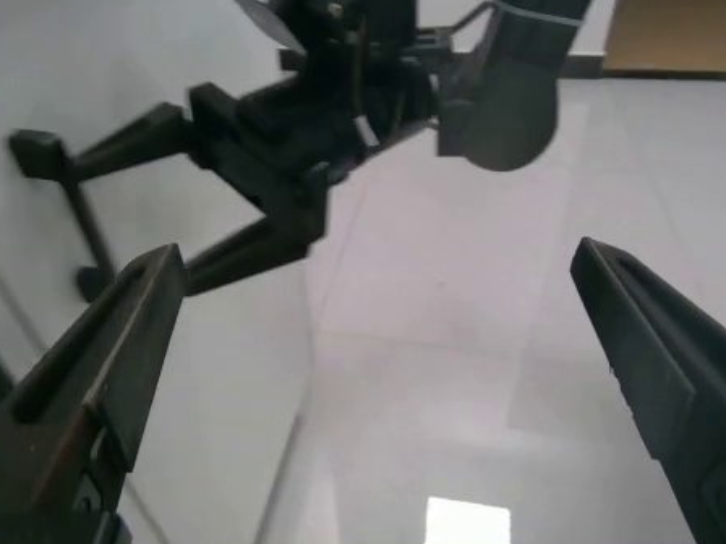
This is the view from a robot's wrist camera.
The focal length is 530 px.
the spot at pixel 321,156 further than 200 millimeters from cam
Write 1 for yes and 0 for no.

1

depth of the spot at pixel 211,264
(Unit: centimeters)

Close to 25.1 centimeters.

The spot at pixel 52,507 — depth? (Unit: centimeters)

About 6.7 centimeters from the camera.

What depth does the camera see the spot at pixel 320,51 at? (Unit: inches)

9.7 inches.

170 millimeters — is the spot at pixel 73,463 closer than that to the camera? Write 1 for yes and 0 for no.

1

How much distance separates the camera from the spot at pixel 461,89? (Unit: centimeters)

Depth: 29.2 centimeters.

